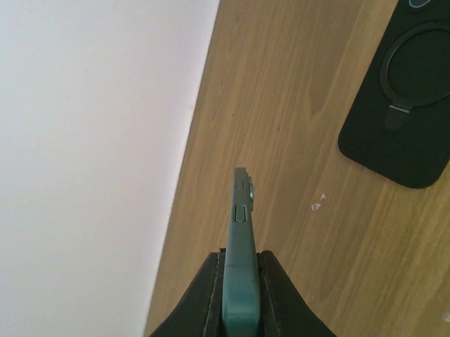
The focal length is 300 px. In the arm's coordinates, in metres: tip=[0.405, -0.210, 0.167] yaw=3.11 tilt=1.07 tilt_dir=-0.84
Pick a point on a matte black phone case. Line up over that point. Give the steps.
Matte black phone case: pixel (410, 147)
Where the gripper would land: (430, 251)
Offset right in the picture ≈ 0.001 m
Offset up in the picture ≈ 0.065 m
Picture right, in the arm's axes = (cos(yaw), sin(yaw)) = (cos(3.11), sin(3.11)) = (-1.000, 0.032)
Picture up, in the arm's axes = (-sin(yaw), cos(yaw)) = (-0.032, -1.000)
Move = offset right * picture right + offset up * picture up = 0.001 * (-1.000, 0.032) + 0.065 * (-0.032, -1.000) = (-0.003, -0.065) m
Target = tip + move = (0.405, -0.210) + (-0.003, -0.065) = (0.402, -0.275) m
Length of the move = sqrt((-0.003)^2 + (-0.065)^2) = 0.065 m
Lined up before the move (within 0.02 m)? 0.065 >= 0.02, so no
